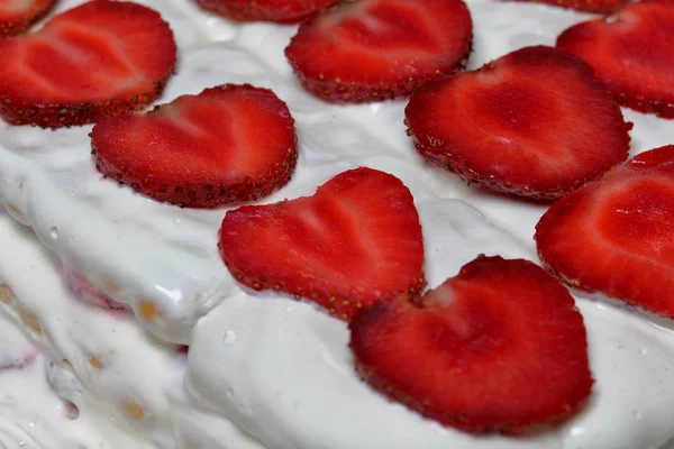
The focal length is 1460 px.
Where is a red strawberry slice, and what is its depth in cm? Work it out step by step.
Location: (481, 348)
Opposite edges: (351, 346), (586, 350)
Size in pixels = √((586 - 351)² + (350 - 346)²) = 235 px
Real size ≈ 3.2 cm
Depth = focal length × real size / size in pixels = 1460 × 3.2 / 235 = 19.9 cm
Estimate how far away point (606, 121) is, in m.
0.235
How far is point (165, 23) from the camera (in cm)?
25.8
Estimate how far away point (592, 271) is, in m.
0.213
